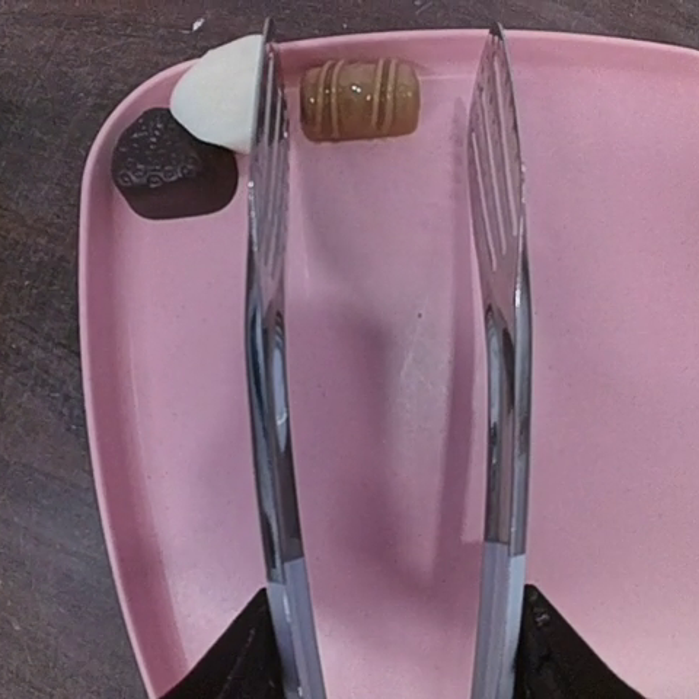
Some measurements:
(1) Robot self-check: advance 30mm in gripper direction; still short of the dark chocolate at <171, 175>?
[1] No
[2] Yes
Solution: [2] Yes
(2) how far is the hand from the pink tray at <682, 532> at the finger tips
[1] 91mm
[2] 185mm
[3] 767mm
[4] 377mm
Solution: [1] 91mm
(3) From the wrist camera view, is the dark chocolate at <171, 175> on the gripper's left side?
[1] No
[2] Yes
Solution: [2] Yes
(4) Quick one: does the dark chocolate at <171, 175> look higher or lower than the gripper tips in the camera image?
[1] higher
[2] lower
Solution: [1] higher
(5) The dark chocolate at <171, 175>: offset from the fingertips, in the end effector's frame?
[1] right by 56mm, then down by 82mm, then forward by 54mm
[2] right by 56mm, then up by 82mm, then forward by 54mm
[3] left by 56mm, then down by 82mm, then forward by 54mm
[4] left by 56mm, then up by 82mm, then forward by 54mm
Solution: [4] left by 56mm, then up by 82mm, then forward by 54mm
